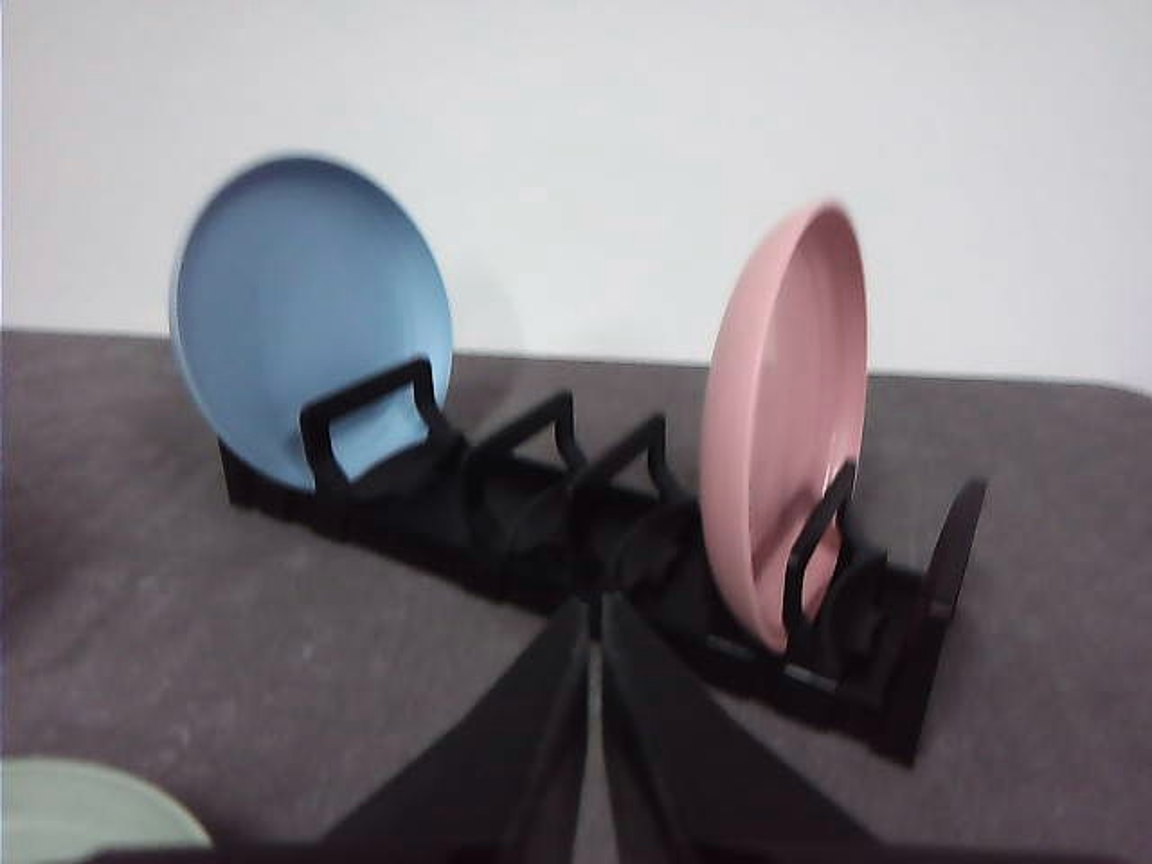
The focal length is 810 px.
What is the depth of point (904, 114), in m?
0.65
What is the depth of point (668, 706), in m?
0.09
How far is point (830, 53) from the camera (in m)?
0.64
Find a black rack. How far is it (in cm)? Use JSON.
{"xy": [530, 531], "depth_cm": 44.8}
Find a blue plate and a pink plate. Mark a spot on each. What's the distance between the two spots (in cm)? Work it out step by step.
Blue plate: at (310, 287), depth ≈ 50.0 cm
Pink plate: at (782, 431), depth ≈ 40.3 cm
Offset across the image ≈ 28.1 cm
Depth offset = 50.0 - 40.3 = 9.7 cm
Straight-line distance = √(offset across the image² + depth offset²) = √(28.1² + 9.7²) = 29.7 cm
